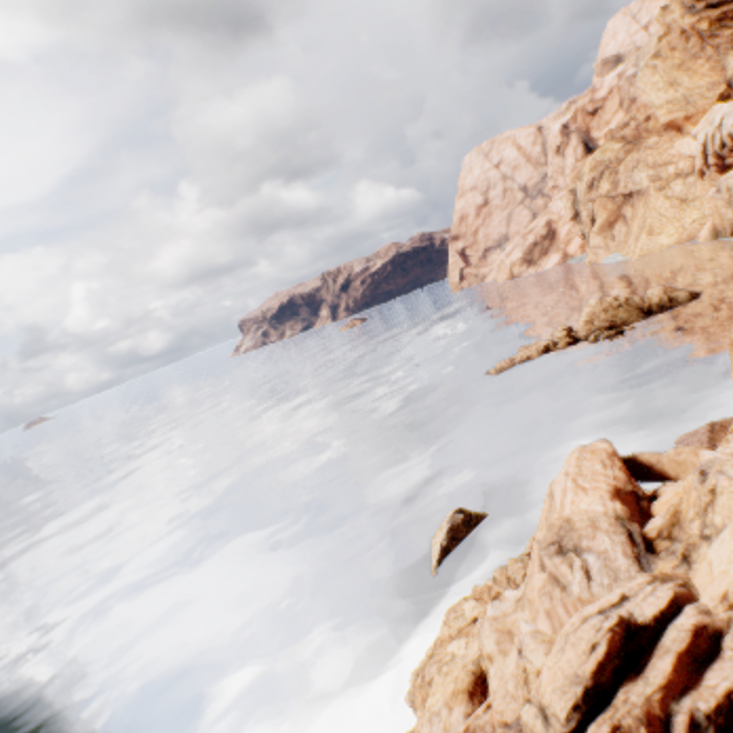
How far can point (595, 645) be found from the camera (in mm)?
9587

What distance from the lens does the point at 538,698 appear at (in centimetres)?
1040

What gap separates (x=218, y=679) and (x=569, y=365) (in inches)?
1230

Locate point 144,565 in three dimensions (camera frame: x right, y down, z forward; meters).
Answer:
(-13.08, 11.90, 41.52)

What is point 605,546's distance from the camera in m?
12.4

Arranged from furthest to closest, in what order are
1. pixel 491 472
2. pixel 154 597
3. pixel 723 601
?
1. pixel 154 597
2. pixel 491 472
3. pixel 723 601

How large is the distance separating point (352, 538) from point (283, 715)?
11.8m

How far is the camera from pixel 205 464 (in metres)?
65.3

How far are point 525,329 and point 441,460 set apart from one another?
3224 centimetres

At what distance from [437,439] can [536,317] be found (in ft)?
111

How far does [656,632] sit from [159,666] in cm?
2289

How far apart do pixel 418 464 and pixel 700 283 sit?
3219 cm

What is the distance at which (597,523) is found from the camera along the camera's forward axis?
12.7 meters

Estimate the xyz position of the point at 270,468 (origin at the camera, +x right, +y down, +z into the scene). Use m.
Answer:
(-7.15, 7.86, 52.62)

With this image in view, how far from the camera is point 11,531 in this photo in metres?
72.3

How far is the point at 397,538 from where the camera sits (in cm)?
2988

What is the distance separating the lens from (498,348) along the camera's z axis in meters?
62.4

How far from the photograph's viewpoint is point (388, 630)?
22.6m

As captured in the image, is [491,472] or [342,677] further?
[491,472]

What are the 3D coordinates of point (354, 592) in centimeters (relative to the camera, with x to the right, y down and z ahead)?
(-34, 880, 2644)

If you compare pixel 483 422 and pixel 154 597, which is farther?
pixel 483 422

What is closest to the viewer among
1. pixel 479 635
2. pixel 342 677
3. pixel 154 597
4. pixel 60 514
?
pixel 479 635

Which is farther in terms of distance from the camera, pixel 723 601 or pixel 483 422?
pixel 483 422
